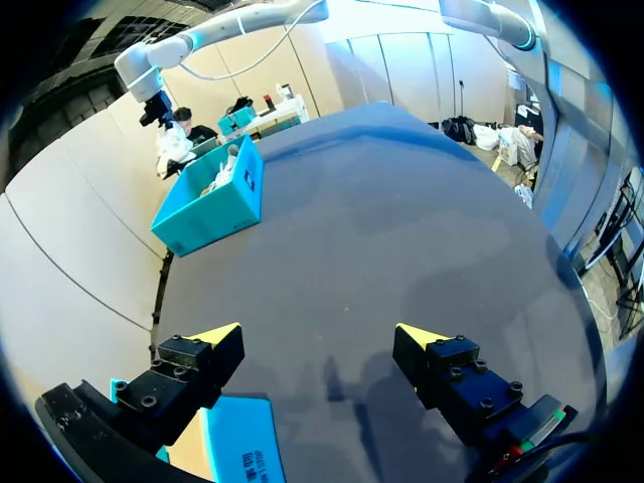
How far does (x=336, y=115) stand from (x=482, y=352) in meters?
1.05

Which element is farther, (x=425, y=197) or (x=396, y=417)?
(x=425, y=197)

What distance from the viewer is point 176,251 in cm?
53.5

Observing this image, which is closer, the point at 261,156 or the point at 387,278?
the point at 387,278

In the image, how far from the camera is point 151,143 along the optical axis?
5.620 feet

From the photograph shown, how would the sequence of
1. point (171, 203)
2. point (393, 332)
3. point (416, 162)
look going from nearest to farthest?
point (393, 332)
point (416, 162)
point (171, 203)

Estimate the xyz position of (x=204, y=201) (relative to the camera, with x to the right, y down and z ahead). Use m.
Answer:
(-0.270, -0.106, 0.442)

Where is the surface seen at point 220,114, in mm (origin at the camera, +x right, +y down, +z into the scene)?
(-1167, -1567, 1960)

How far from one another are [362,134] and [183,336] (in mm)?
821

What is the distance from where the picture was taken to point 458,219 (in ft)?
1.18

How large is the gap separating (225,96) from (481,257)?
2.67m

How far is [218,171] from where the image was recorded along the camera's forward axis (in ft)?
2.43

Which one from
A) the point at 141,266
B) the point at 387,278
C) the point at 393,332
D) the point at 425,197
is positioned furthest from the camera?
the point at 141,266

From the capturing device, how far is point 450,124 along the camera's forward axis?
172.7 cm

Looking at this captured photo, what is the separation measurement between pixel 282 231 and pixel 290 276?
12.5 cm

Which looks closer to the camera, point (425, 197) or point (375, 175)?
point (425, 197)

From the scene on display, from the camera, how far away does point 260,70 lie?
5.251 feet

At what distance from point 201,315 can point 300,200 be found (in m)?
0.37

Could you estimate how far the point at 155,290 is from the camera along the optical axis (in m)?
1.56

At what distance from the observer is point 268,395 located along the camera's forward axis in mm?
270

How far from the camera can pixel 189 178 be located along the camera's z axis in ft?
2.30

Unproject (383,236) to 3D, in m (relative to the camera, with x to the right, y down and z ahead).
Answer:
(0.122, -0.019, 0.392)

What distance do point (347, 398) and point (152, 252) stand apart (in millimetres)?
2267
